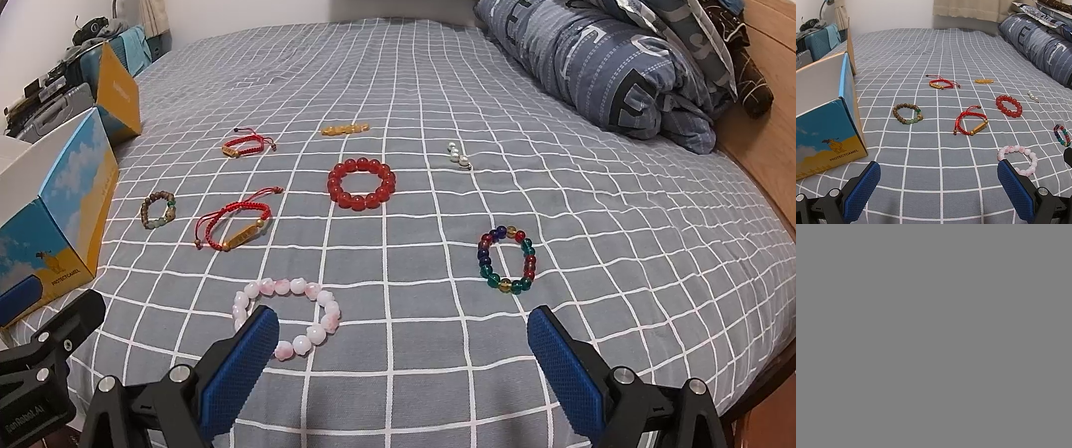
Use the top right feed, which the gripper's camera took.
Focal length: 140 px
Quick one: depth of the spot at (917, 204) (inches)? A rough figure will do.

6 inches

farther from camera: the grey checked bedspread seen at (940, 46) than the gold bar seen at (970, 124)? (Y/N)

Y

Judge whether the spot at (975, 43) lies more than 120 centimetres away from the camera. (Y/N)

N

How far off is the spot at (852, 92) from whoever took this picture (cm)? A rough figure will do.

26 centimetres

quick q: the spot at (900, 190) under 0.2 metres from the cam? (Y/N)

Y

